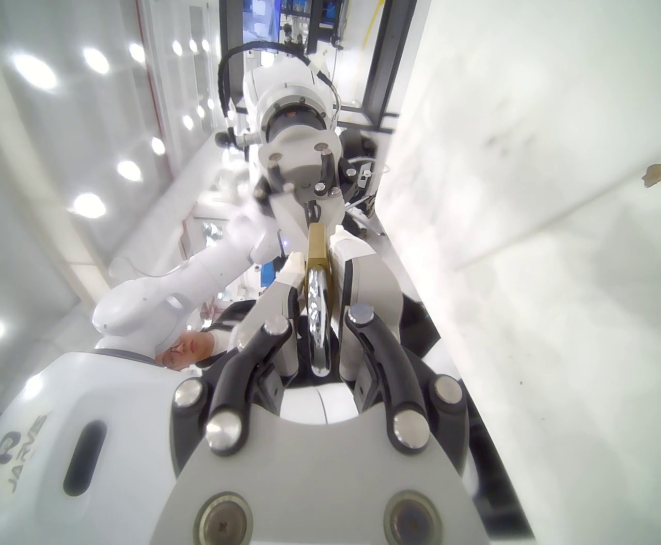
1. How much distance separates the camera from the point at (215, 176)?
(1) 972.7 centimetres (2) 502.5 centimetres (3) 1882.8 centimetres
2
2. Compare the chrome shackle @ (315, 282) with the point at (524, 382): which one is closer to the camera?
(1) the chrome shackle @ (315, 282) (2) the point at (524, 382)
1
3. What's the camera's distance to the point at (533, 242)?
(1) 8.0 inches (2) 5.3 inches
1
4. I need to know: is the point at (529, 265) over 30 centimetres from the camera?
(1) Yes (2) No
2
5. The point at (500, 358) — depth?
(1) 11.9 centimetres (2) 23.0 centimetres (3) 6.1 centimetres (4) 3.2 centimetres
2
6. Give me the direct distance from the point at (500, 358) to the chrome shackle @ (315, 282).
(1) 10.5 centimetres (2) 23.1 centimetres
2
